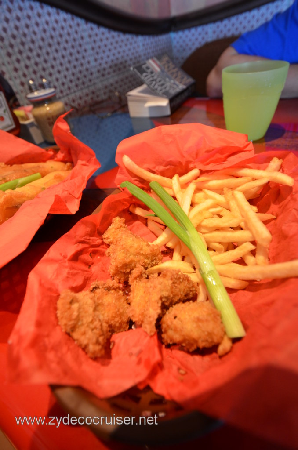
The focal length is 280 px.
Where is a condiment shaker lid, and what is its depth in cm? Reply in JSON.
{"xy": [41, 94], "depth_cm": 45.9}
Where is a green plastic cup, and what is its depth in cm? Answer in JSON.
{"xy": [252, 95], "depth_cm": 36.1}
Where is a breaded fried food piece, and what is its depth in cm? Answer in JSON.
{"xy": [93, 316], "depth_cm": 21.7}
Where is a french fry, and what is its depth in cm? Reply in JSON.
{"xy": [260, 174], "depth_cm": 27.5}
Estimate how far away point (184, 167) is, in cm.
33.3
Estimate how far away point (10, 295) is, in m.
0.269
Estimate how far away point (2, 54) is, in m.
0.528
